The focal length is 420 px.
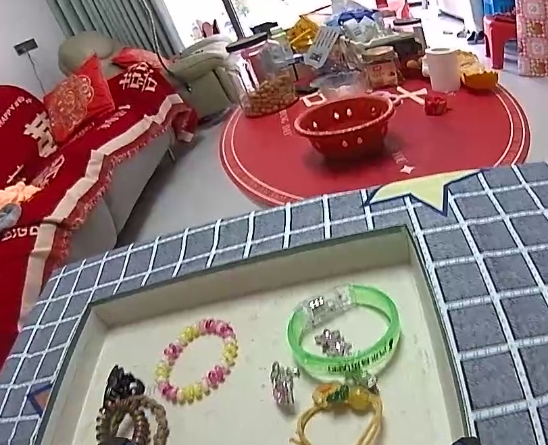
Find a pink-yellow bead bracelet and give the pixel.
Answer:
(197, 360)

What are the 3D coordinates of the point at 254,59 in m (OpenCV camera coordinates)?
(-0.063, -0.514, 1.224)

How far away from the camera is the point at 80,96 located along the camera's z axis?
1922 millimetres

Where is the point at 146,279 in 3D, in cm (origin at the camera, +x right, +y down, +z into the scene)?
(-13.4, 5.6, 42.3)

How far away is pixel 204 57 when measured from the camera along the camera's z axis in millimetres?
2283

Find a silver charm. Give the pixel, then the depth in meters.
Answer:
(284, 387), 0.240 meters

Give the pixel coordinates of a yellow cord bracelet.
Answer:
(336,423)

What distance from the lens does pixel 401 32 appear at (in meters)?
1.164

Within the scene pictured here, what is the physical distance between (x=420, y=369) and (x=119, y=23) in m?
3.423

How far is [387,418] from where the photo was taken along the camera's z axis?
0.211 m

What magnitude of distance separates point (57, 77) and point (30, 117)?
974 millimetres

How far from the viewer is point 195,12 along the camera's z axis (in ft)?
13.126

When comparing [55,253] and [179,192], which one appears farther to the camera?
[179,192]

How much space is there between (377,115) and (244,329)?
58.2cm

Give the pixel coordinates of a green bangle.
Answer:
(342, 328)

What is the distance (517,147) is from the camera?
62.0 centimetres

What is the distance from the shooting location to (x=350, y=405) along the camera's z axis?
22.4 cm

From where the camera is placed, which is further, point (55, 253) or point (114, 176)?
point (114, 176)

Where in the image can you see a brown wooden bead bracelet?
(130,423)

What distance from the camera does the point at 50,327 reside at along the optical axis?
42.2 centimetres

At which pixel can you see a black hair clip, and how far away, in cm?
[123, 387], 27.7 cm

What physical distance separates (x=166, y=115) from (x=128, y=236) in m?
0.660

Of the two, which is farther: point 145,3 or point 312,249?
point 145,3
